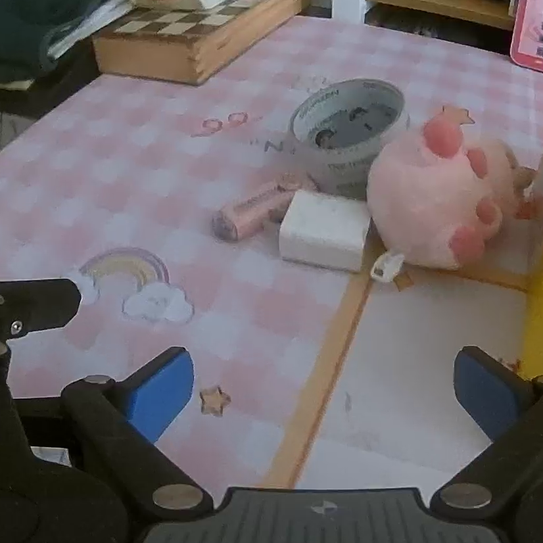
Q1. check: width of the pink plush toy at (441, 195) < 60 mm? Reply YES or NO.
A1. NO

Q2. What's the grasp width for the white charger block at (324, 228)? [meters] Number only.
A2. 0.05

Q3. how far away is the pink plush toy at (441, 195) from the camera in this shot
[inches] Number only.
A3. 10

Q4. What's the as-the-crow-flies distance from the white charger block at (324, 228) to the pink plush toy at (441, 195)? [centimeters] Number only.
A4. 7

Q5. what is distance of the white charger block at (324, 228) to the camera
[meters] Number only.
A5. 0.29

